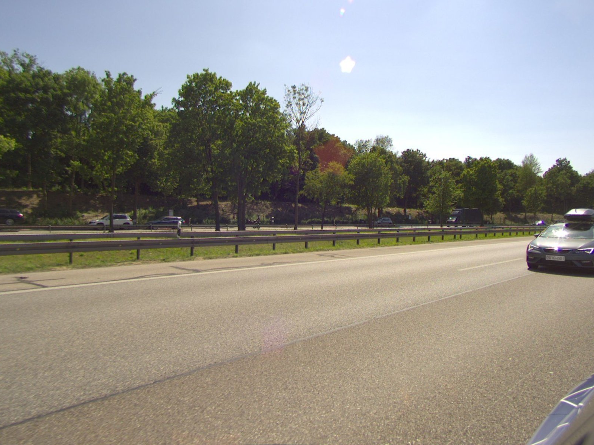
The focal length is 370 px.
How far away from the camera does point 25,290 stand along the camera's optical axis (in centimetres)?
703

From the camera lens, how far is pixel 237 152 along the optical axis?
25.8m

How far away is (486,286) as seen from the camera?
8.39 metres

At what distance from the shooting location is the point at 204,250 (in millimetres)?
16371

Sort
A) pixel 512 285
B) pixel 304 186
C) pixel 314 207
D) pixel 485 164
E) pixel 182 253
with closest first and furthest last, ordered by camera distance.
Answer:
1. pixel 512 285
2. pixel 182 253
3. pixel 304 186
4. pixel 485 164
5. pixel 314 207

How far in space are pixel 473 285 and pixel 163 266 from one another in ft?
27.1

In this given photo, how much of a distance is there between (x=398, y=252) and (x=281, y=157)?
14.8 meters

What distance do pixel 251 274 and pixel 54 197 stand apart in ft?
174

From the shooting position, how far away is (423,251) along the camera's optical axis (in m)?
17.5

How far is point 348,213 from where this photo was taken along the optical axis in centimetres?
7956

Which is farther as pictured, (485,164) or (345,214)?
(345,214)

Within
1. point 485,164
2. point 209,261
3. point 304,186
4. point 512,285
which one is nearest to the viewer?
point 512,285

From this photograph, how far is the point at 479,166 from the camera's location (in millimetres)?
56313

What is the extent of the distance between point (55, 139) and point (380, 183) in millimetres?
36976

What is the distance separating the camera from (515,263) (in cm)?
1283

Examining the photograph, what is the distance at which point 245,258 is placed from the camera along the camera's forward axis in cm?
1310

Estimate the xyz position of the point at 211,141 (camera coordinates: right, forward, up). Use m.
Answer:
(-6.48, 27.43, 5.89)

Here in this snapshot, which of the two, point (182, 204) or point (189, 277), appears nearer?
point (189, 277)

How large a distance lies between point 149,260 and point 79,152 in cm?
1392

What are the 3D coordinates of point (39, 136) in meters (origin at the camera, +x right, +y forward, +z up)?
(-29.25, 40.27, 9.44)

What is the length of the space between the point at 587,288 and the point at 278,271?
707 cm

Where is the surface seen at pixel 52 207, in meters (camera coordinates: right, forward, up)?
(-33.38, 48.45, 1.93)

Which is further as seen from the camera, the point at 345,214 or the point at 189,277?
the point at 345,214
